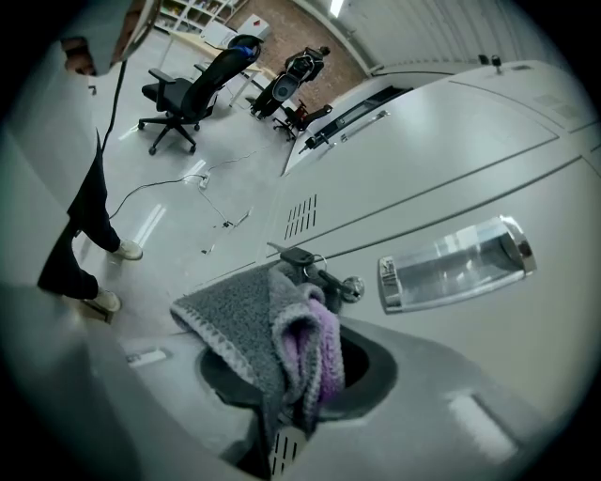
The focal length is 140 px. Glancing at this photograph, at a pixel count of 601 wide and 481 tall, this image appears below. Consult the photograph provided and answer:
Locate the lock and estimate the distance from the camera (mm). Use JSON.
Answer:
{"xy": [354, 287], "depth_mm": 103}

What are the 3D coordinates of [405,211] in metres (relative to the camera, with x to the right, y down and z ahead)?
(0.087, -0.024, 0.102)

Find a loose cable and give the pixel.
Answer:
[206, 197]

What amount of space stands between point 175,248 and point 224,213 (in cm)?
53.1

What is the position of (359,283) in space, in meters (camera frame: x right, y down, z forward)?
(0.045, 0.033, 0.103)

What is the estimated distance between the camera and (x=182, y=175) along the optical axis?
96.6cm

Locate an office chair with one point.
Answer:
(192,89)

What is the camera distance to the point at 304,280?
11.3 cm

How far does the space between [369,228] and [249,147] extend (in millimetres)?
2245

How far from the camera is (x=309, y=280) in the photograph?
4.50 inches

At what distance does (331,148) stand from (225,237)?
20.74 inches

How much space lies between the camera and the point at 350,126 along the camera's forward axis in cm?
25.9

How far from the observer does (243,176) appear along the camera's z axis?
1515mm

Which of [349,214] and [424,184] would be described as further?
[349,214]

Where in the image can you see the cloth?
(273,330)

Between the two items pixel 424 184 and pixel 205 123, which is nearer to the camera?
pixel 424 184

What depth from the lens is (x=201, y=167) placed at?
112.2 cm

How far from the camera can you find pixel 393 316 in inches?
2.99

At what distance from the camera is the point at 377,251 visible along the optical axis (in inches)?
4.19

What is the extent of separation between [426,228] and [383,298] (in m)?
0.060

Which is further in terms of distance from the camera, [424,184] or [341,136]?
[341,136]

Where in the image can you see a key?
(299, 256)

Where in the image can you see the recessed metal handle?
(455,264)
